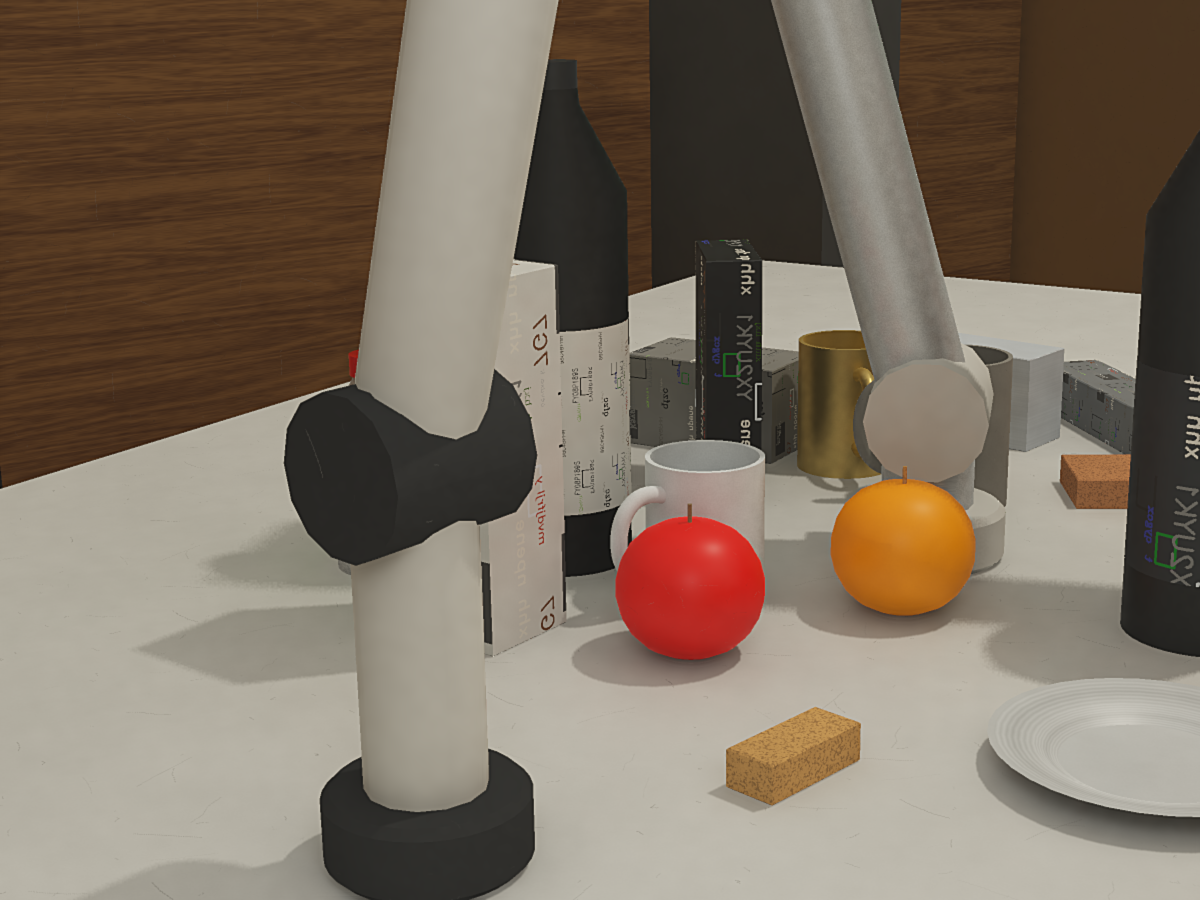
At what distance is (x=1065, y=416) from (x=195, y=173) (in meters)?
2.666

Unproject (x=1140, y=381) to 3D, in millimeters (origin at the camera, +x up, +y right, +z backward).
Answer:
(37, 292, -975)

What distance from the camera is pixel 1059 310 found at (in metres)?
1.888

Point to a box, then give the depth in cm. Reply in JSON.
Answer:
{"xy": [728, 341], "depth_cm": 121.8}

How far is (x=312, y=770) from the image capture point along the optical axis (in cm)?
86.1

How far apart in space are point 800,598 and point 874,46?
1.078ft

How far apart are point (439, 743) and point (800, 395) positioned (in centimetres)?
64.4

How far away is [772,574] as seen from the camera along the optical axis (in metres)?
1.116

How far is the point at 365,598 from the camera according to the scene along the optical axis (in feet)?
2.380

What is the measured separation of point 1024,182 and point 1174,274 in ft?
14.206

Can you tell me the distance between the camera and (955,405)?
1.077 metres

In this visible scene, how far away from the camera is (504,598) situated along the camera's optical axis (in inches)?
39.11

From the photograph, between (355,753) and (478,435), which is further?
(355,753)

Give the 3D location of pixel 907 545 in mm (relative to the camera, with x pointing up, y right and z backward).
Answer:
(-53, 171, -1003)

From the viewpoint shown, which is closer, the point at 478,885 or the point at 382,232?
the point at 382,232

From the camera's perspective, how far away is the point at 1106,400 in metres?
1.382

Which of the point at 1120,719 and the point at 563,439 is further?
the point at 563,439

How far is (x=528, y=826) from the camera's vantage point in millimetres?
758
